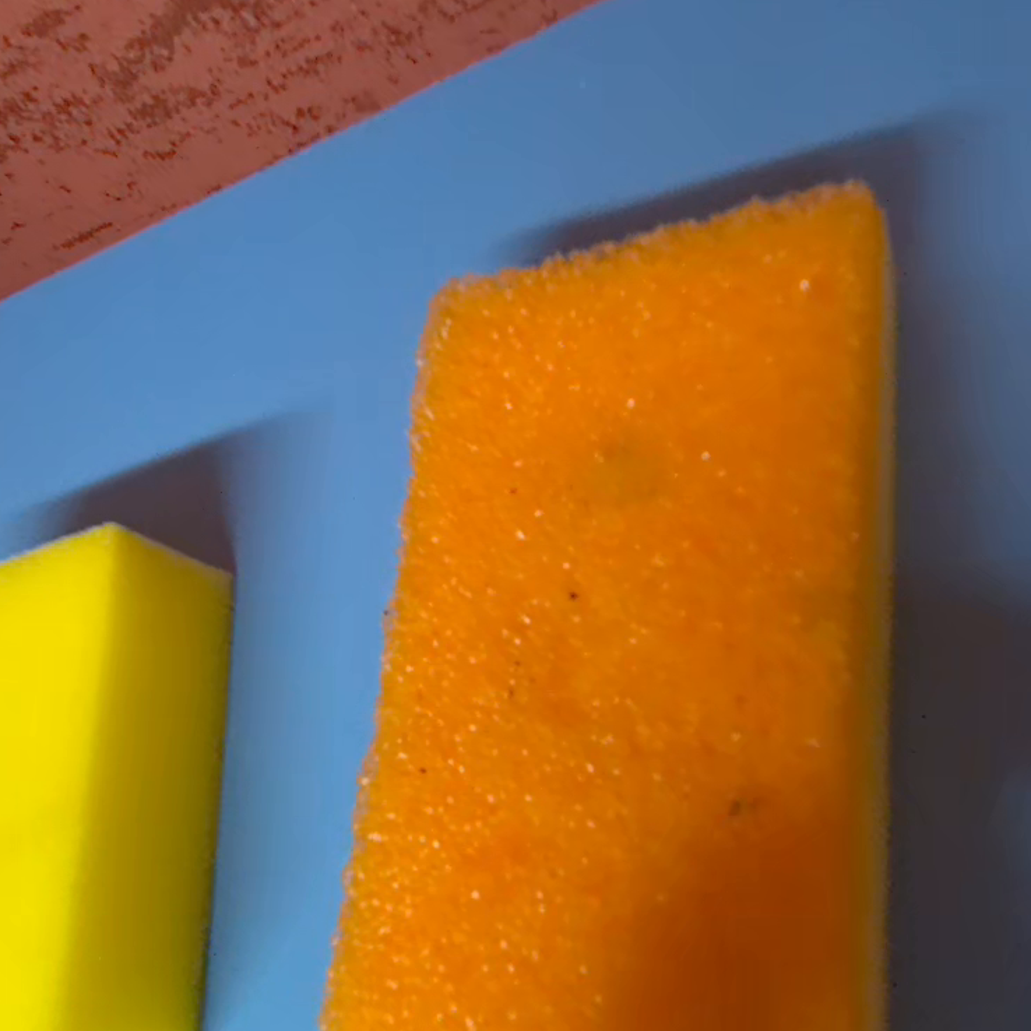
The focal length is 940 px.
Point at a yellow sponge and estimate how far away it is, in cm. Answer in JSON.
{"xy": [4, 975], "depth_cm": 14.4}
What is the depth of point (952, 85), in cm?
14.1
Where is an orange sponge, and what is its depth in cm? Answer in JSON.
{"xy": [611, 929], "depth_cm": 11.0}
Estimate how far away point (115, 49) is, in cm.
32.2
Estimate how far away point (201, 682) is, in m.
0.17
